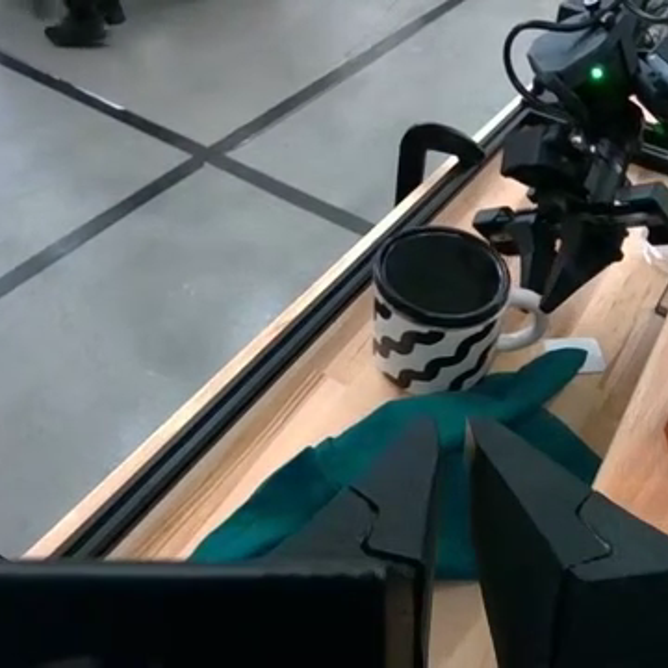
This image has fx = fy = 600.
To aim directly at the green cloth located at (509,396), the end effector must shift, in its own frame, down.
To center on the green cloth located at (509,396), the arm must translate right.
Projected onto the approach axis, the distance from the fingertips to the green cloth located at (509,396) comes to 31 centimeters.
